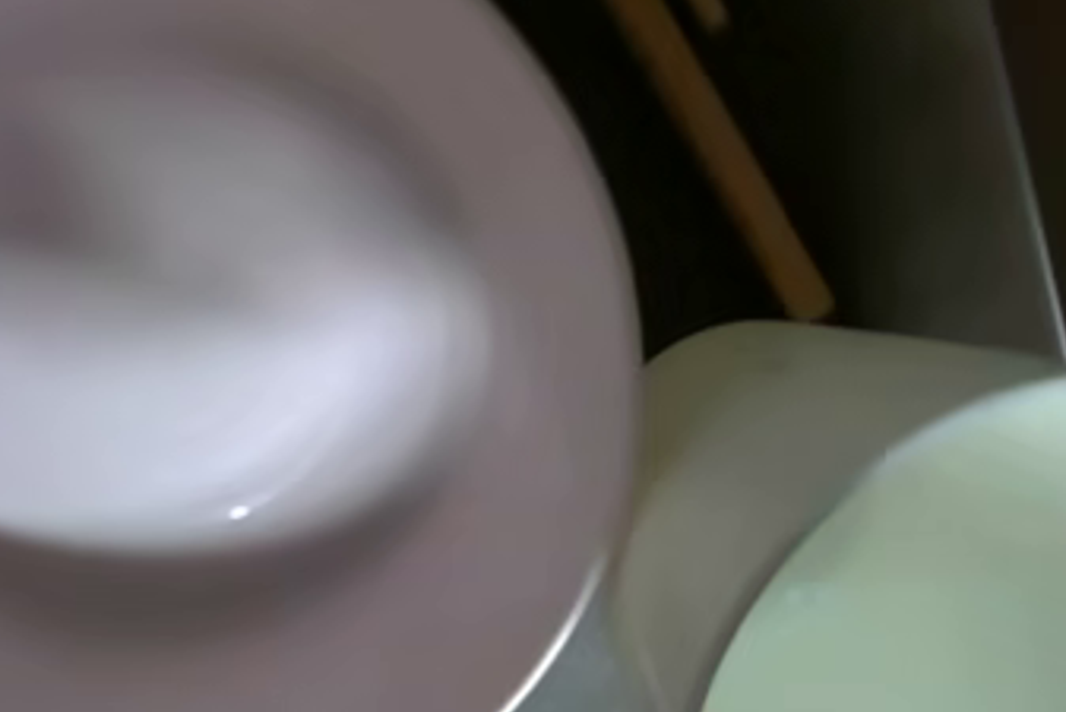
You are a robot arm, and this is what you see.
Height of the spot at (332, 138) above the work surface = 18 mm
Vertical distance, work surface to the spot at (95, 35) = 19 mm
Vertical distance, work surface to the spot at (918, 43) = 0 mm
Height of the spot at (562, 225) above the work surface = 41 mm
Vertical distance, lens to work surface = 157 mm
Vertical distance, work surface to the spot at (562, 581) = 47 mm
